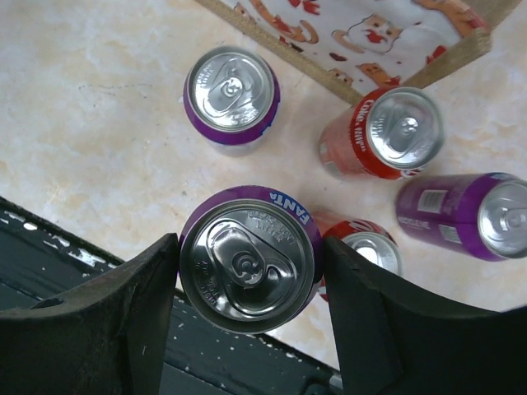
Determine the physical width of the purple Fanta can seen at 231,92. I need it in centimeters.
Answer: 6.1 centimeters
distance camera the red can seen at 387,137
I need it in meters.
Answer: 0.208 meters
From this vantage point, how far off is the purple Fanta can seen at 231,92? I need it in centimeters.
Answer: 20.2 centimeters
